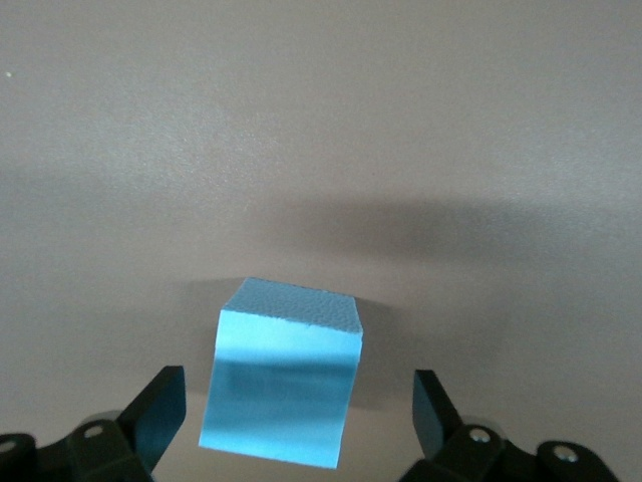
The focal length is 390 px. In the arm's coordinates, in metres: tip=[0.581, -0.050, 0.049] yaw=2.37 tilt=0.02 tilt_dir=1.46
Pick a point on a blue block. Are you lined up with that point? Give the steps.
Blue block: at (288, 340)
Going straight down, the gripper lands at: (299, 392)
Error right in the picture ≈ -0.002 m
Error up in the picture ≈ 0.027 m
Picture right, in the arm's axes = (cos(yaw), sin(yaw)) = (cos(2.37), sin(2.37)) = (-0.717, 0.697)
Picture up, in the arm's axes = (-sin(yaw), cos(yaw)) = (-0.697, -0.717)
Move = error right × picture right + error up × picture up = -0.002 × (-0.717, 0.697) + 0.027 × (-0.697, -0.717) = (-0.017, -0.021) m
Goal = tip + move = (0.581, -0.050) + (-0.017, -0.021) = (0.564, -0.071) m
Length of the move = √((-0.017)² + (-0.021)²) = 0.027 m
Lined up (within 0.02 m)? 0.027 ≥ 0.02, so no
